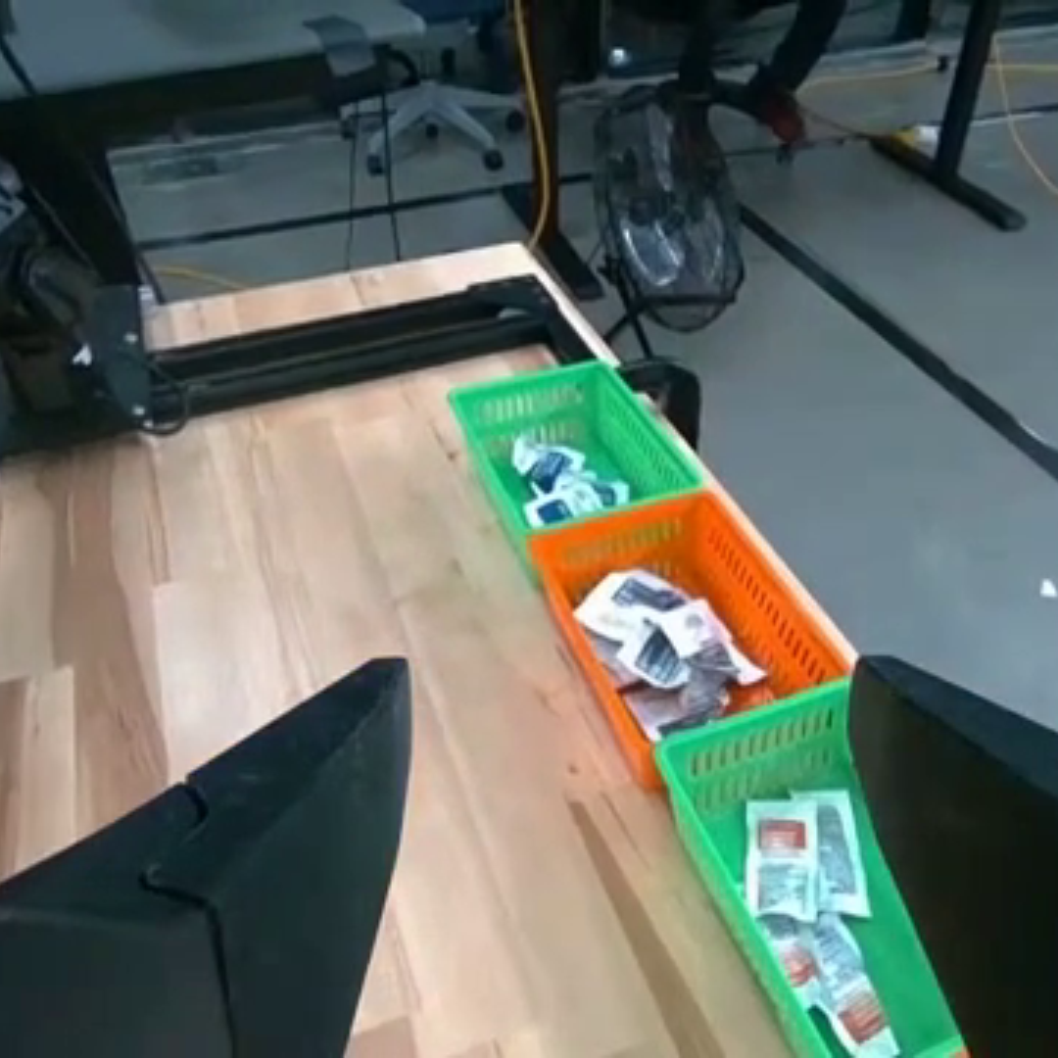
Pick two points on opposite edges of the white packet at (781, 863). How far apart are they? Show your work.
Actual span ~ 5.0 cm
Endpoints: (781, 803), (781, 912)
Span in pixels = 912 - 803 = 109 px
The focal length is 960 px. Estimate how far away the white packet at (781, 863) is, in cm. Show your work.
Distance from the camera = focal length * actual span / span in pixels = 960 * 5.0 / 109 = 44.0 cm
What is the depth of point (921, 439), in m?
2.081
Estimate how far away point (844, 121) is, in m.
3.437
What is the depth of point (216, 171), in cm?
319.8
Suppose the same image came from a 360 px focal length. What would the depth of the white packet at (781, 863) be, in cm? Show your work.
Distance from the camera = focal length * actual span / span in pixels = 360 * 5.0 / 109 = 16.5 cm
